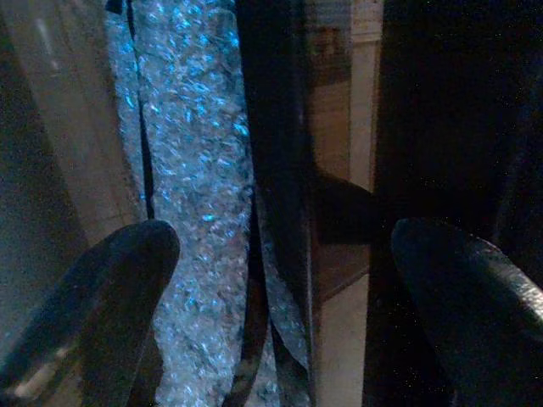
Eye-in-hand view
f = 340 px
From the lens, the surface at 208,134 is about 0.109 m away.
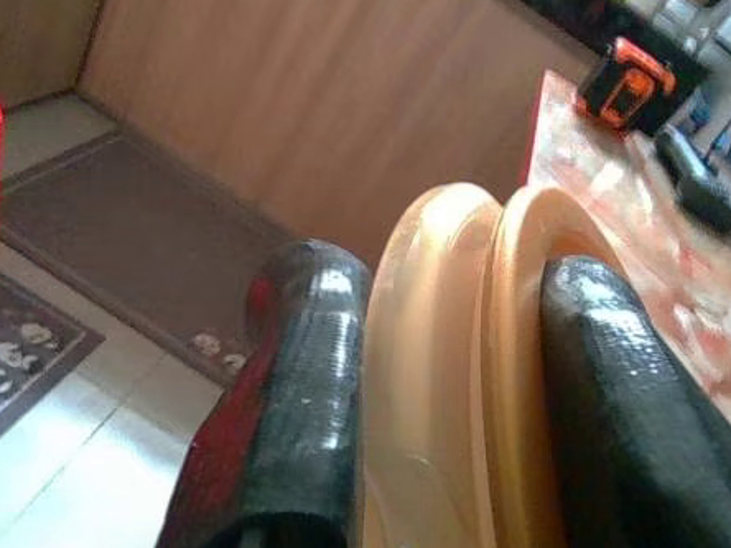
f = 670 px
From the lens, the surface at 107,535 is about 0.863 m away.
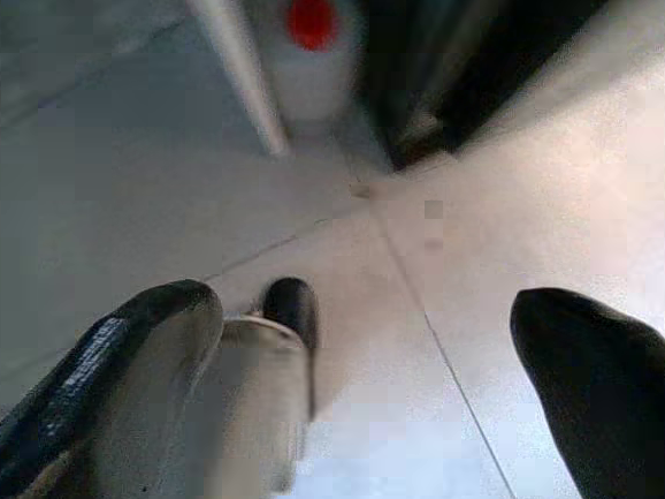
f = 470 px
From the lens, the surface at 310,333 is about 0.586 m away.
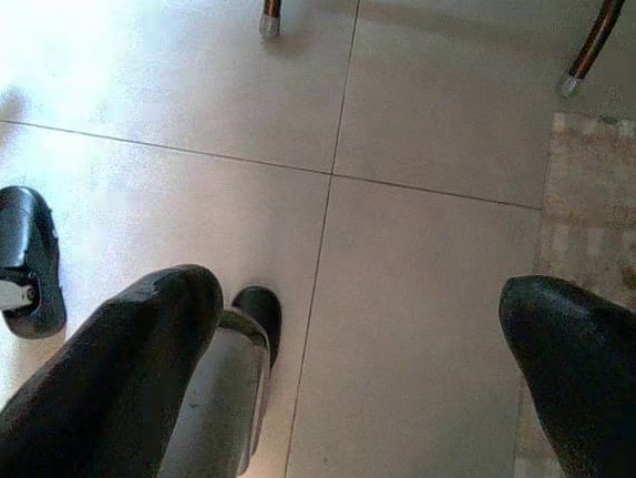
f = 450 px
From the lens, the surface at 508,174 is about 0.630 m away.
